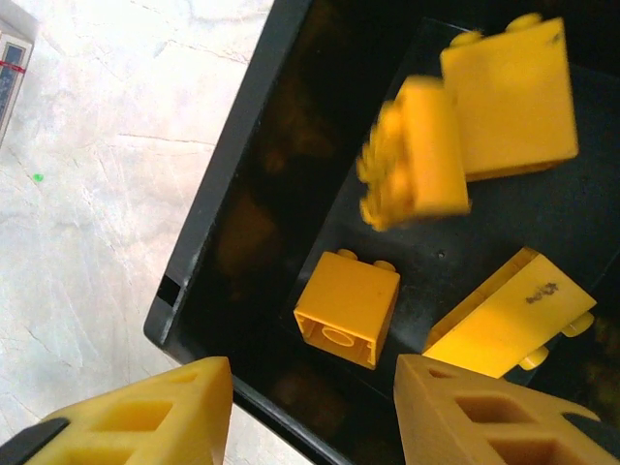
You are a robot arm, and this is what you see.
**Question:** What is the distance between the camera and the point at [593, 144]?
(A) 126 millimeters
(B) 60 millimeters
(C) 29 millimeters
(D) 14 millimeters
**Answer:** (A)

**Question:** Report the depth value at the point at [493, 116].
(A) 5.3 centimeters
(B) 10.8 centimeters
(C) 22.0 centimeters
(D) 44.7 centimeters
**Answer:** (B)

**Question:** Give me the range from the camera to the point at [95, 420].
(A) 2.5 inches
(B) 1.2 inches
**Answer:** (A)

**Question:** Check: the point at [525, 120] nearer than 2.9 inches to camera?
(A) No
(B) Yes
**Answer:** (A)

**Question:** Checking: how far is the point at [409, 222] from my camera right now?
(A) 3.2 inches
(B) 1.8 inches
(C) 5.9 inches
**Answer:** (C)

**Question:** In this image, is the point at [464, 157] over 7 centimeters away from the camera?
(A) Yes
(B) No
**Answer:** (A)

